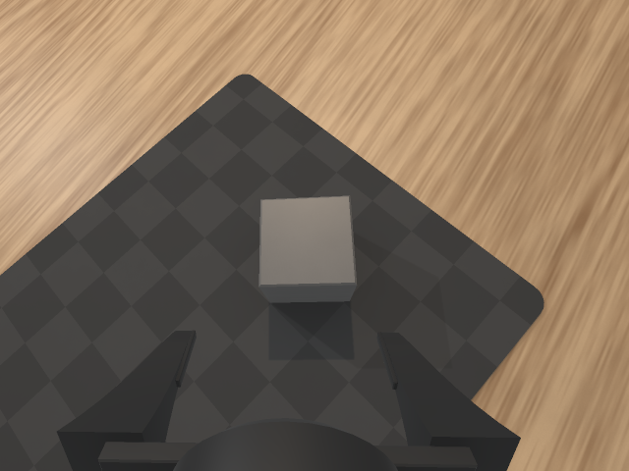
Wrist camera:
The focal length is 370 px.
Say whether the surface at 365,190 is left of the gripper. No
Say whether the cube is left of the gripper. No
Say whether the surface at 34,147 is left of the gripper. Yes
